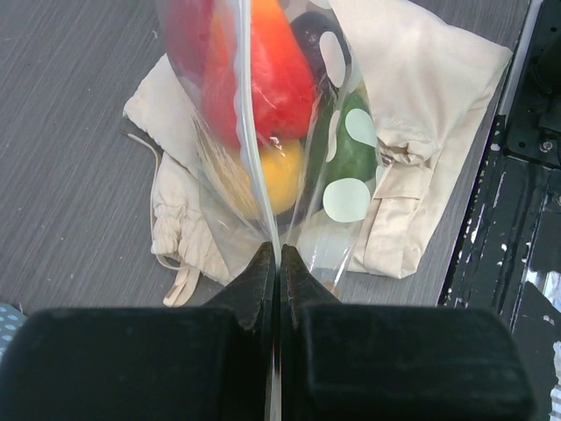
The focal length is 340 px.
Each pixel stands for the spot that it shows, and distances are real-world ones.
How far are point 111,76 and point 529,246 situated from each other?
48.1cm

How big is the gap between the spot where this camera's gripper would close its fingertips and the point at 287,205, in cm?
3.5

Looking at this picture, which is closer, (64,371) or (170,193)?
(64,371)

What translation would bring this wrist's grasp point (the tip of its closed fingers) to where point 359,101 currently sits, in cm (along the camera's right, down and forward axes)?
(5.2, -8.7, 6.7)

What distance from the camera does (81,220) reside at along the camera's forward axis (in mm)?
362

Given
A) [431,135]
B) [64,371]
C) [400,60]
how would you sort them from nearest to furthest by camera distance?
1. [64,371]
2. [431,135]
3. [400,60]

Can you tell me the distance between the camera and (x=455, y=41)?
344 mm

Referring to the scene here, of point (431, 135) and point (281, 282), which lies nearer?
point (281, 282)

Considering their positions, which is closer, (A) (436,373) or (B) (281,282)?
(A) (436,373)

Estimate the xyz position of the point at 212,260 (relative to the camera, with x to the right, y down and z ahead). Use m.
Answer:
(-0.061, 0.043, 0.307)

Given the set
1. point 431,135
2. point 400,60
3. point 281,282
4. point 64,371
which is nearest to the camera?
point 64,371

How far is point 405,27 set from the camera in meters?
0.350

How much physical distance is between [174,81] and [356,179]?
26.0cm

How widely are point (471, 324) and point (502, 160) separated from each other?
376 mm

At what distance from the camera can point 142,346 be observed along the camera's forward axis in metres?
0.032

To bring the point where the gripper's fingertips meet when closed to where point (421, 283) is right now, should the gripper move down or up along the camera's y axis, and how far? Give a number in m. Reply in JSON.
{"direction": "down", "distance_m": 0.050}

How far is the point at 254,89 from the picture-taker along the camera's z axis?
6.36 inches

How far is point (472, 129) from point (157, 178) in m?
0.316

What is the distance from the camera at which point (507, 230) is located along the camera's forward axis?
0.328 meters

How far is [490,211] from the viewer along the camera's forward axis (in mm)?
333

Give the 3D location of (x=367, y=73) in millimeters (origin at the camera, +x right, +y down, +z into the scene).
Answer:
(87, -139, 342)

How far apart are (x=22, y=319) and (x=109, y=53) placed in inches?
12.09

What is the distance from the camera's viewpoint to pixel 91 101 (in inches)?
15.56

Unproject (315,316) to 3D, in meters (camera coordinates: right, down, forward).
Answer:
(0.004, 0.011, 0.035)

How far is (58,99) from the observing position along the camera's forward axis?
0.399m

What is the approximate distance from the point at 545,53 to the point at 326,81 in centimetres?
29.7

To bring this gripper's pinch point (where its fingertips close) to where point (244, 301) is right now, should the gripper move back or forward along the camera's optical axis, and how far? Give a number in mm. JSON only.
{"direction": "back", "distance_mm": 65}
